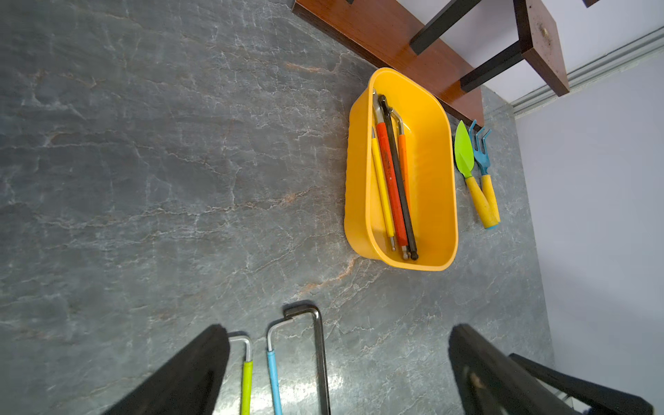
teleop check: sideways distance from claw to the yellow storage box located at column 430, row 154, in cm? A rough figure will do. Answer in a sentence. The lateral move that lines the hand up with the yellow storage box located at column 430, row 154 is 15 cm right.
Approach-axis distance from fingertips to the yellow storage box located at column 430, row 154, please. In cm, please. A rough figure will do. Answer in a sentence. The fingertips would come level with the yellow storage box located at column 430, row 154 after a forward move of 31 cm.
